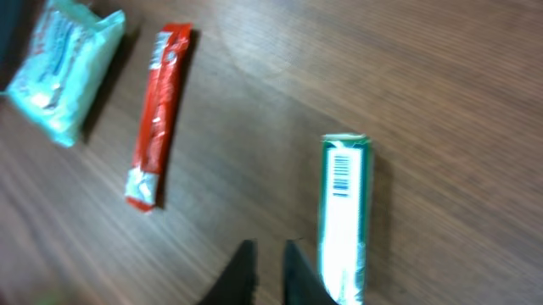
Q: Which fits the blank to make this false, farther from or closer to: 'the green snack packet at (x=348, y=159) is ___ the camera than the teal wipes pack'?
A: Farther from.
Q: If a sonar at the camera pinged, whose echo would come back last, the red stick packet at (x=146, y=173) or the green snack packet at (x=348, y=159)?
A: The red stick packet.
Q: If something struck the barcode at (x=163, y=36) on its right as seen in the photo, would the barcode move toward the middle or the edge of the frame?
A: The edge.
Q: Which way should a virtual pan shift the view, left or right, so that the teal wipes pack drifts toward the edge?
A: Right.
Q: Which way, left or right, would the teal wipes pack travel in the picture if someone kicked it straight at the red stick packet at (x=146, y=173)?
A: Right.
Q: Dragging a cursor across the photo from the left edge to the right edge, which would it pass first, the green snack packet at (x=348, y=159) or the red stick packet at (x=146, y=173)?
A: The red stick packet.
